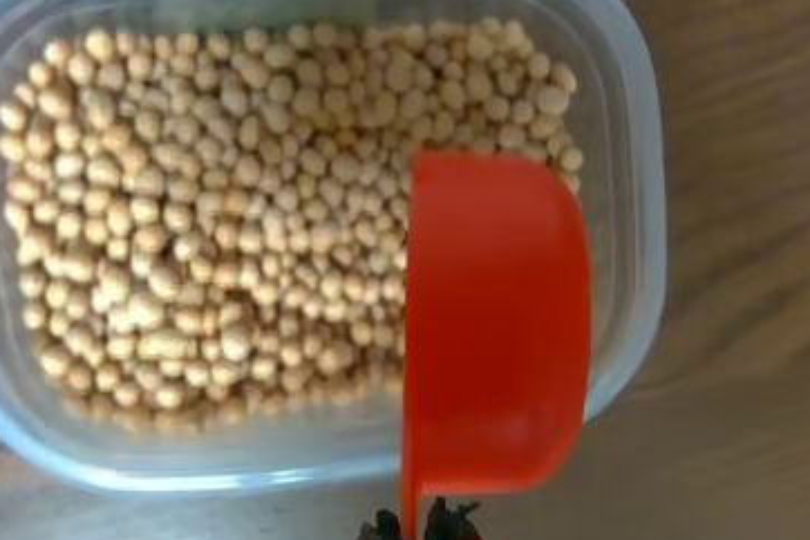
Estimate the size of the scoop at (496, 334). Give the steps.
Physical size: about 4.9 cm
Edge pixels: (493, 491), (501, 157)
Apparent size = sqrt((501 - 493)^2 + (491 - 157)^2) = 334 px
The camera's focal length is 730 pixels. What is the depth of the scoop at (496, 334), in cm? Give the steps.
Distance = focal length * physical size / apparent size = 730 * 4.9 / 334 = 10.7 cm
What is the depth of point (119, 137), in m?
0.164
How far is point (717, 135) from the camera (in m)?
0.253
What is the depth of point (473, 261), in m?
0.099
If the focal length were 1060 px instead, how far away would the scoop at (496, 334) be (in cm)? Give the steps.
Distance = focal length * physical size / apparent size = 1060 * 4.9 / 334 = 15.6 cm
